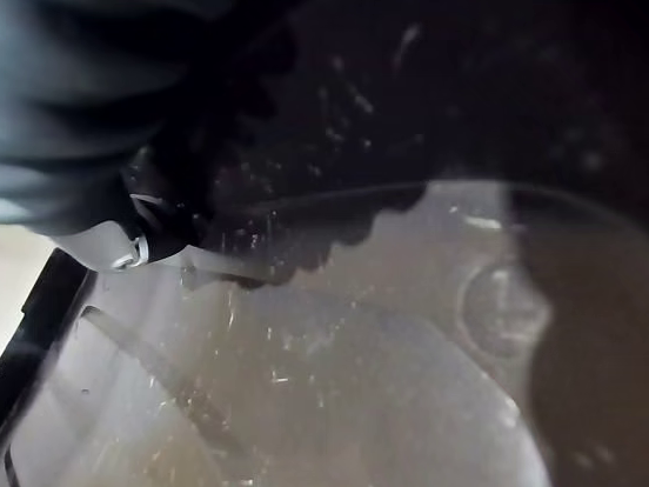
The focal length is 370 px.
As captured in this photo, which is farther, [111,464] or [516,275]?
[111,464]

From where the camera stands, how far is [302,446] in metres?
0.063

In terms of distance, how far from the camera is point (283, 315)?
7.5cm

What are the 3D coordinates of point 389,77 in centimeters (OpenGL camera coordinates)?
(1.0, 2.7, -6.4)

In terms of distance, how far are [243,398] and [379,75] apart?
0.065m

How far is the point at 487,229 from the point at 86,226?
0.226 ft

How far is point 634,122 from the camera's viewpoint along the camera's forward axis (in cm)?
5.5

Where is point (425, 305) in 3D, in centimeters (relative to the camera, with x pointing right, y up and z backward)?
(1.6, -1.0, -6.1)

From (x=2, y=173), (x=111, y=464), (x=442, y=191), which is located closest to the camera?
(x=2, y=173)

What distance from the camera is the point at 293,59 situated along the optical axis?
0.064 metres

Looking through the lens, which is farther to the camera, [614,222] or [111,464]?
[111,464]

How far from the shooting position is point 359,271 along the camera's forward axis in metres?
0.070

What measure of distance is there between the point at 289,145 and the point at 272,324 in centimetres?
3.7

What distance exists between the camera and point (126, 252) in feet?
0.250

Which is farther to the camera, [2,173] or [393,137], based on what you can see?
[393,137]

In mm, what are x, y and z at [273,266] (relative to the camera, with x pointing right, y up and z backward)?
(-11, -5, -82)

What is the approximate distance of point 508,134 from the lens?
0.063 metres

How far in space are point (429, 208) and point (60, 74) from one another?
57mm

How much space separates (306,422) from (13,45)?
0.217 ft

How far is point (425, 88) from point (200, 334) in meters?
0.072

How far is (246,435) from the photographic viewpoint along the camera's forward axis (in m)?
0.070

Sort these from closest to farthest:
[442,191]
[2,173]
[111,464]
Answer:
[2,173]
[442,191]
[111,464]

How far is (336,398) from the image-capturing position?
0.063 meters
